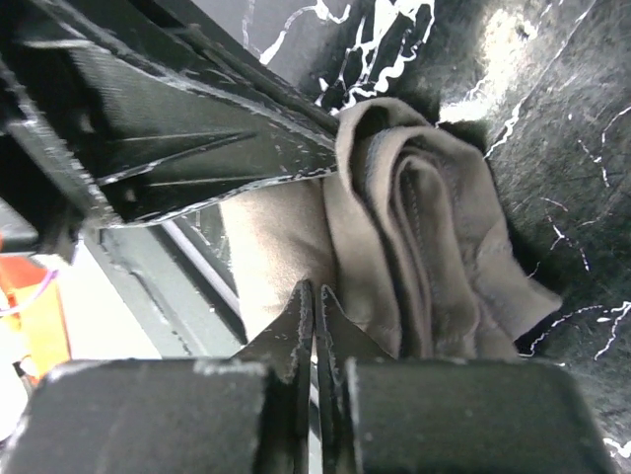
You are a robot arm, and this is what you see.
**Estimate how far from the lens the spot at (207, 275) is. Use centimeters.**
Estimated at 27.0 cm.

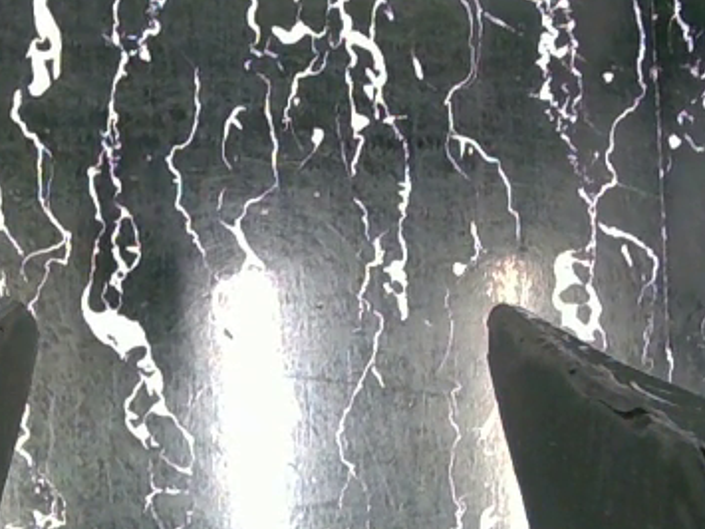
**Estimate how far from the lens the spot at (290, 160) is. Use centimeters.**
Estimated at 34.3 cm.

